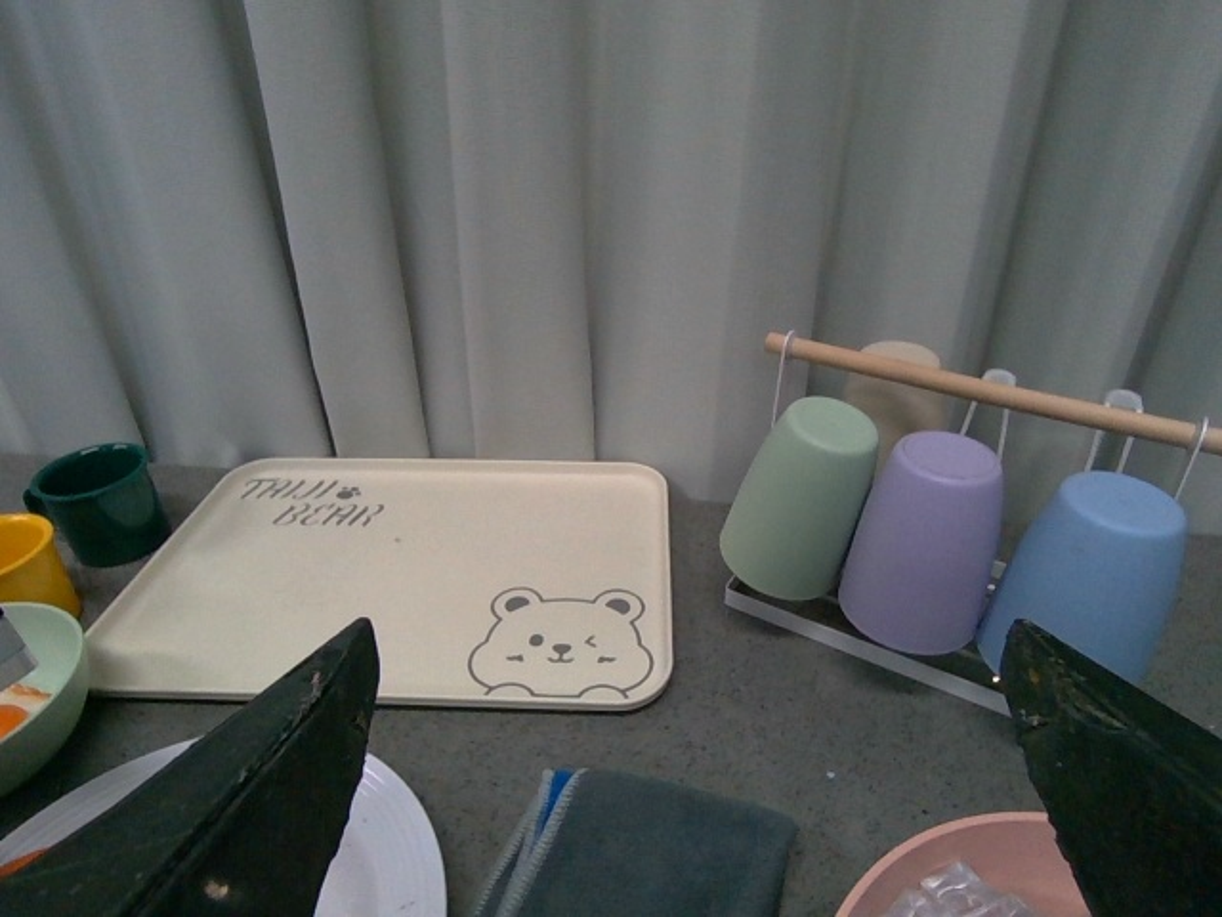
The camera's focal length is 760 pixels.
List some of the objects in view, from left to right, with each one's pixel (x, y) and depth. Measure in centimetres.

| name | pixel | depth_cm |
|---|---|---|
| yellow mug | [31, 566] | 48.1 |
| green bowl | [54, 637] | 44.8 |
| dark green mug | [104, 499] | 54.9 |
| white plate | [388, 860] | 34.5 |
| cream bear tray | [545, 585] | 54.5 |
| dark green folded cloth | [590, 843] | 35.2 |
| light green cup | [787, 533] | 43.4 |
| purple cup | [927, 539] | 38.4 |
| cup drying rack | [963, 673] | 45.1 |
| blue cup | [1098, 568] | 34.7 |

